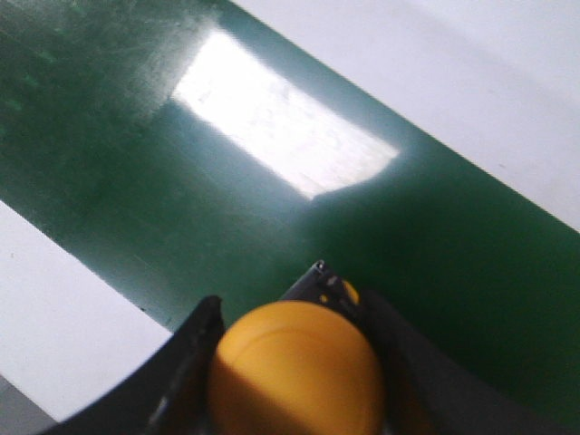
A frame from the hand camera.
Next: the spot at pixel [167, 412] or the spot at pixel [284, 87], which is closer to the camera? Tell me briefly. The spot at pixel [167, 412] sits closer.
Say how far the spot at pixel [284, 87] is from the spot at pixel [394, 194]. Tell me briefly. The distance is about 7.1 cm.
How far is the spot at pixel [405, 417] from me, looking through this camera? Tell me briefly. Depth: 7.9 cm.
Please tell me whether the spot at pixel [377, 39] or the spot at pixel [428, 291] is farther from the camera. Tell me briefly. The spot at pixel [377, 39] is further away.
What's the range from the camera to the spot at pixel [394, 194]? Tell me briefly. Roughly 20.2 cm from the viewpoint.
How far back from the lens is the spot at pixel [154, 51]? Tell me briefly. Around 22.0 cm.
